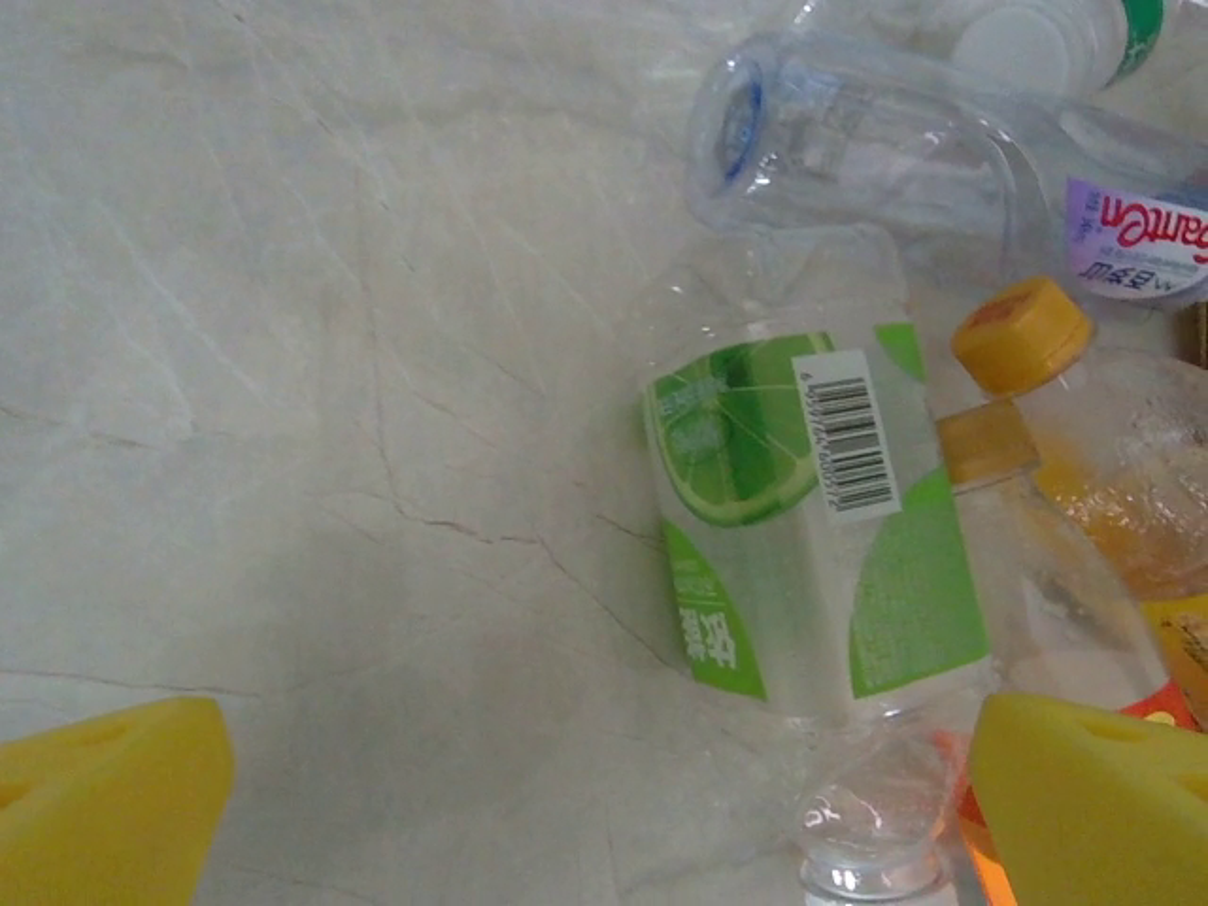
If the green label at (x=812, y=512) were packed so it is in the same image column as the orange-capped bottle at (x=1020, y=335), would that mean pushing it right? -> yes
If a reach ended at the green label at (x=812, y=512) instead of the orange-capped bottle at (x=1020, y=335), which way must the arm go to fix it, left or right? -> right
